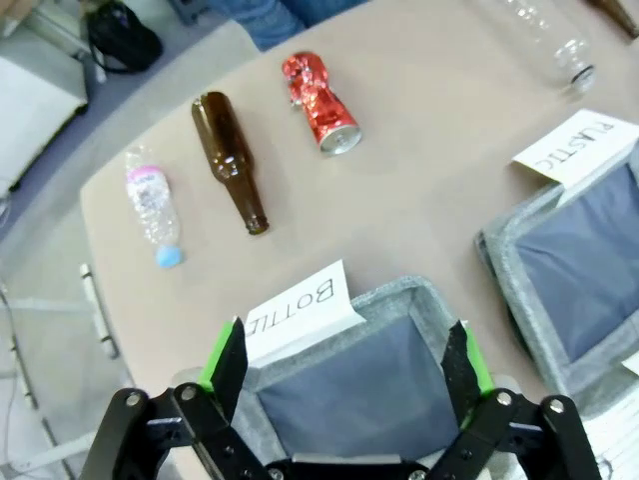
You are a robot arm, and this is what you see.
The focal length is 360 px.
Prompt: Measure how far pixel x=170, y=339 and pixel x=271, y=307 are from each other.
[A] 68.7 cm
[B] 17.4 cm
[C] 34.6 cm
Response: B

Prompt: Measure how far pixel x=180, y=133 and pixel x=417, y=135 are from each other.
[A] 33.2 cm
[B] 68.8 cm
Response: A

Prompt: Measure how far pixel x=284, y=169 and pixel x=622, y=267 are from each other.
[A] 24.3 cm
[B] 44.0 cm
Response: B

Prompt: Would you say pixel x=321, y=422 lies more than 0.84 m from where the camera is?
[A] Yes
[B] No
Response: B

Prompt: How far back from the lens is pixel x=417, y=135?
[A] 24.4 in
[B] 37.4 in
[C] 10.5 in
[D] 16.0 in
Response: D

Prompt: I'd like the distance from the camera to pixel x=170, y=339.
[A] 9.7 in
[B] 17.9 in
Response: B

